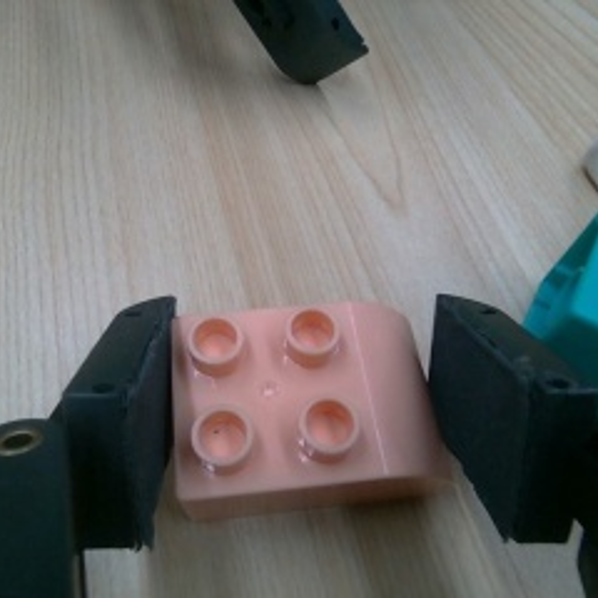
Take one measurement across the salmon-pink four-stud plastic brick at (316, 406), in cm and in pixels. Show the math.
Actual span ~ 4.0 cm
Edges: (172, 418), (428, 398)
Apparent span = sqrt((428 - 172)**2 + (418 - 398)**2) = 257 px
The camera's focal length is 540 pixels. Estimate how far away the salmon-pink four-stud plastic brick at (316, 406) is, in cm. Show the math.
Distance from the camera = focal length * actual span / apparent span = 540 * 4.0 / 257 = 8.4 cm
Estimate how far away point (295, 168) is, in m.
0.14
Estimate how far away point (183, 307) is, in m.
0.12
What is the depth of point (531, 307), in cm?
11.6
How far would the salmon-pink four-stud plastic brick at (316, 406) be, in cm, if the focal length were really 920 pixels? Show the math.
Distance from the camera = focal length * actual span / apparent span = 920 * 4.0 / 257 = 14.3 cm
